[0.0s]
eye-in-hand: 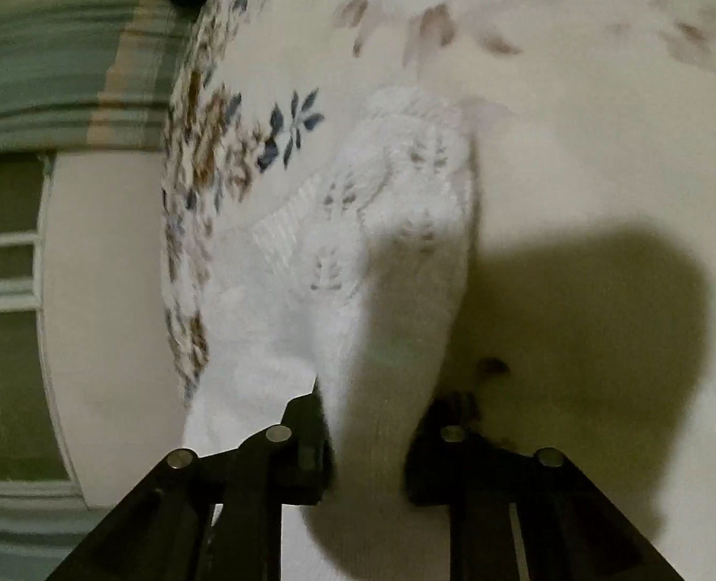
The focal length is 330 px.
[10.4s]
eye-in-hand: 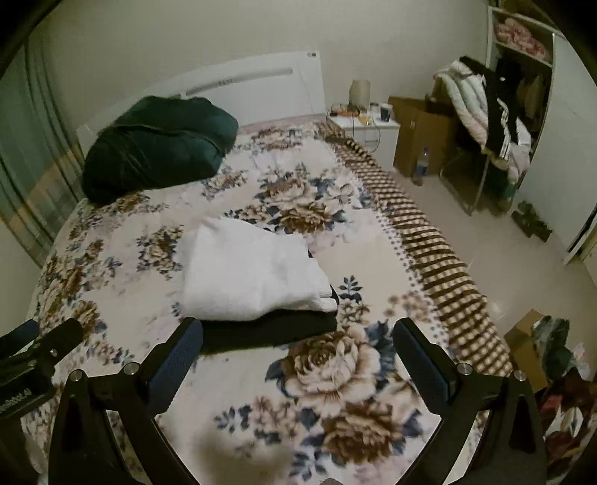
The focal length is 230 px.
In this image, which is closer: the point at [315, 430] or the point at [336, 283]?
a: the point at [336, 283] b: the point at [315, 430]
b
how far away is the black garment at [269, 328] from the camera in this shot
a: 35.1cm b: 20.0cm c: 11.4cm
a
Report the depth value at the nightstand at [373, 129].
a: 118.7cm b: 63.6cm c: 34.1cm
a
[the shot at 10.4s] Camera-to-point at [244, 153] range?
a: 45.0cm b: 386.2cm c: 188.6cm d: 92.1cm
d
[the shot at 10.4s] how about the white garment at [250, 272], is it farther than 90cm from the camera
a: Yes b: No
b
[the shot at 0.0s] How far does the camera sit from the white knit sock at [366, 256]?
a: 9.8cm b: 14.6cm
a
